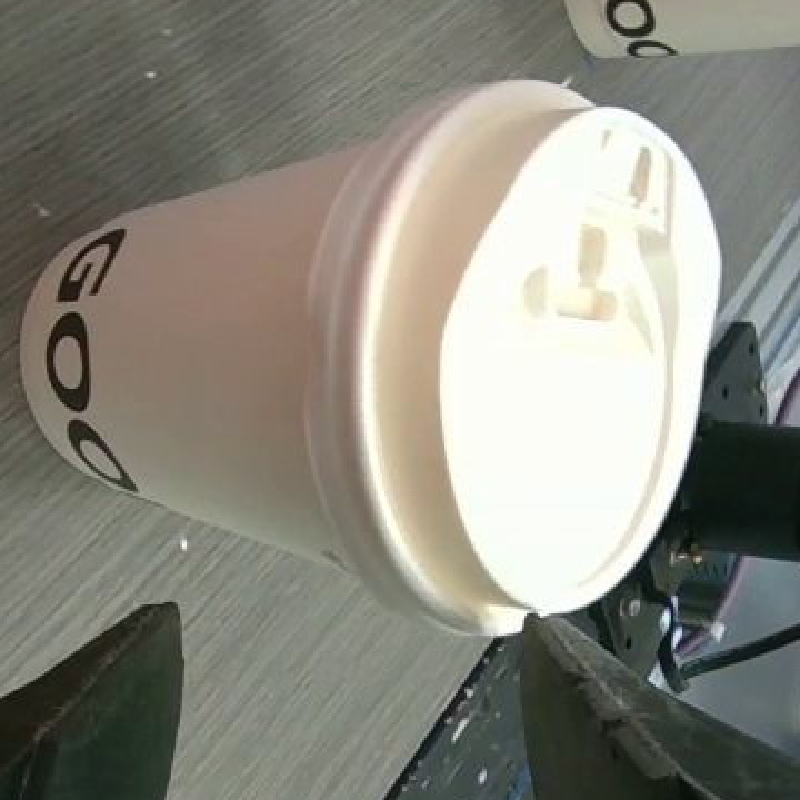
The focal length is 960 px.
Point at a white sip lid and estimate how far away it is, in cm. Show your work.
Location: (538, 247)
Edges: (455, 626), (553, 88)
Span in the image = sqrt((553 - 455)**2 + (626 - 88)**2) = 547 px
Actual span ~ 8.2 cm
Distance = focal length * actual span / span in the image = 960 * 8.2 / 547 = 14.4 cm
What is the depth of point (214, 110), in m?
0.238
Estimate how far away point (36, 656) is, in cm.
21.9
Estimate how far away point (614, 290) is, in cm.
15.5
